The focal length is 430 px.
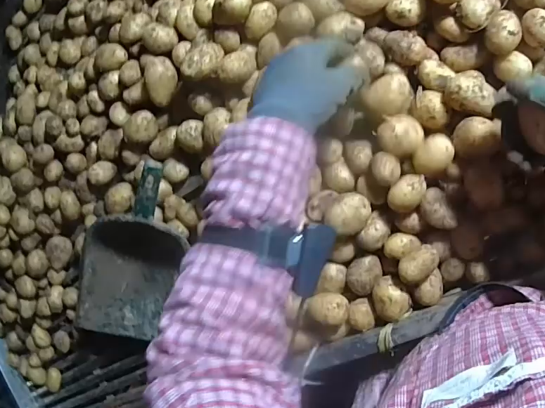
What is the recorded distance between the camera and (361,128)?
55.6 centimetres

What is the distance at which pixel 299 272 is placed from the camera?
39.9cm

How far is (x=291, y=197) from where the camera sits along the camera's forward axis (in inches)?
14.47

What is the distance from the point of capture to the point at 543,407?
5.97 inches

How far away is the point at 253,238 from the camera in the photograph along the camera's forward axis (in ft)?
1.20

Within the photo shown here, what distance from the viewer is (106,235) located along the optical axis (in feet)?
2.20

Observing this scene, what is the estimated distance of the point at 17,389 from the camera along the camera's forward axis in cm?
99.6

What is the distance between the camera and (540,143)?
349 mm

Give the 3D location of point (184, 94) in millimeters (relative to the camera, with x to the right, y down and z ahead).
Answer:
(-134, -172, 639)

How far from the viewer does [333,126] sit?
51.3 cm
